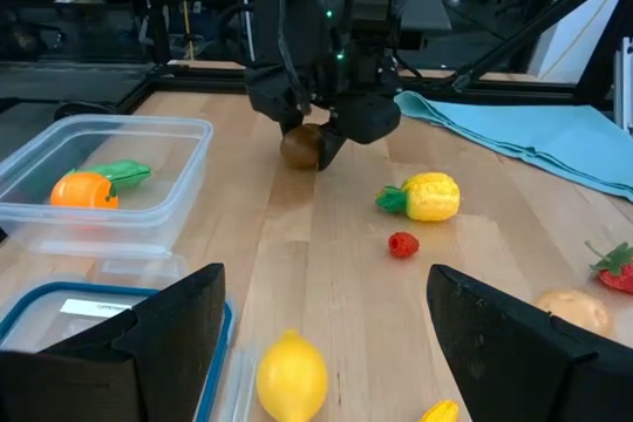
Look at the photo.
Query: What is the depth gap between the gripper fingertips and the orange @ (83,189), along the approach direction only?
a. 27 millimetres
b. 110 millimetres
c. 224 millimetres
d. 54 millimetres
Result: c
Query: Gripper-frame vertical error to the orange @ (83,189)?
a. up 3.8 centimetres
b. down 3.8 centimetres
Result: b
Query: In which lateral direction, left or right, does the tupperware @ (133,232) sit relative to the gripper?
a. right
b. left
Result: b
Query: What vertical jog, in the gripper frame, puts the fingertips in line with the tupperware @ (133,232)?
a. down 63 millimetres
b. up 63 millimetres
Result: a
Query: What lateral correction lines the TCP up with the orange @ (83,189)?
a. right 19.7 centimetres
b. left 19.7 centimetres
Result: b
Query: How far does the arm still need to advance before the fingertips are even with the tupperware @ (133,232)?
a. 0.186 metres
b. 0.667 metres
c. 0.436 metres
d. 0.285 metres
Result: a
